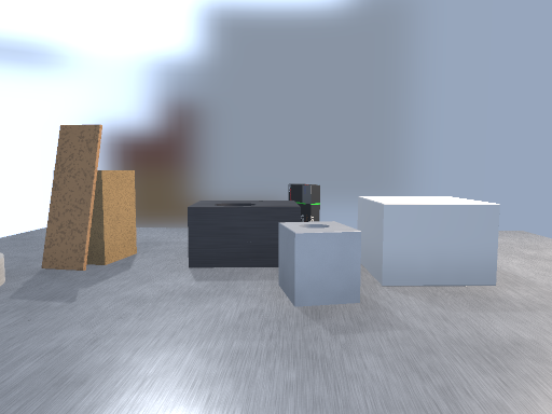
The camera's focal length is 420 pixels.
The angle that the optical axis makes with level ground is 5 deg.
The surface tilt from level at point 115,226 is 90 deg.
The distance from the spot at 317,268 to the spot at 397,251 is 0.093 meters.
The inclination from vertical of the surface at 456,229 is 0 deg.
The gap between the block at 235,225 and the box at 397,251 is 0.068 meters.
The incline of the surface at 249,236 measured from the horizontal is 90 deg.
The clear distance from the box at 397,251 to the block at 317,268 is 0.037 meters.
